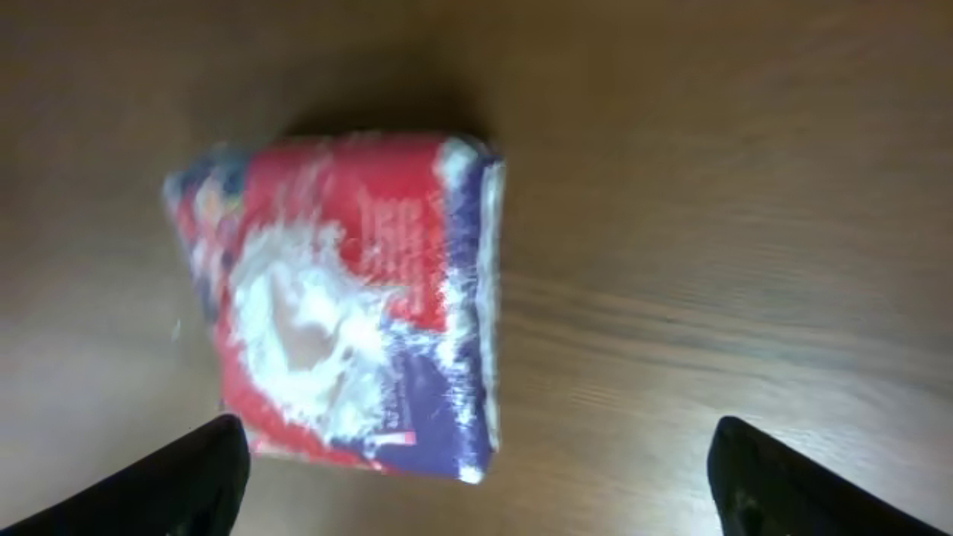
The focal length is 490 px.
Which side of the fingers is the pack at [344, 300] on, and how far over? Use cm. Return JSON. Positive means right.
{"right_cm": -4.4}
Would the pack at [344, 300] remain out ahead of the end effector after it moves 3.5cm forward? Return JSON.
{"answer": true}
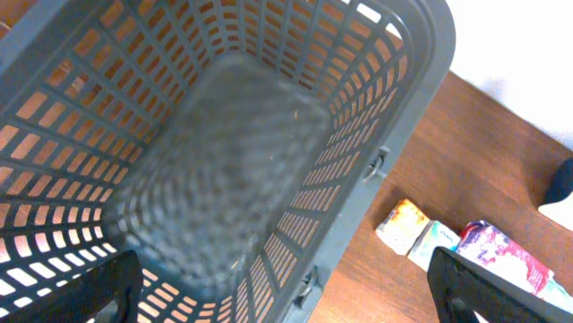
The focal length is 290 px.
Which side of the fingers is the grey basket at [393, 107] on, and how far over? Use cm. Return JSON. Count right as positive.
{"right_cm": 9.1}
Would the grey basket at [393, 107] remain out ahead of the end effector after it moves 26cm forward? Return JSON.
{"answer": false}
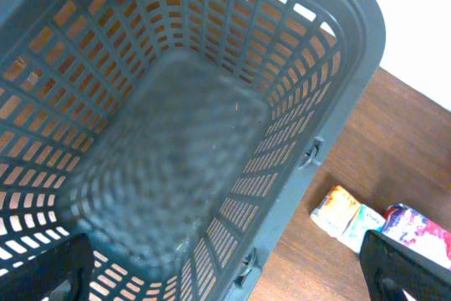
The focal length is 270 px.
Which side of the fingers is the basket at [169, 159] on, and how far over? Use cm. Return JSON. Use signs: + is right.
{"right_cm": -10.2}
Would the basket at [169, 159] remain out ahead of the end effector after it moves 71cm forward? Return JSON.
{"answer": false}
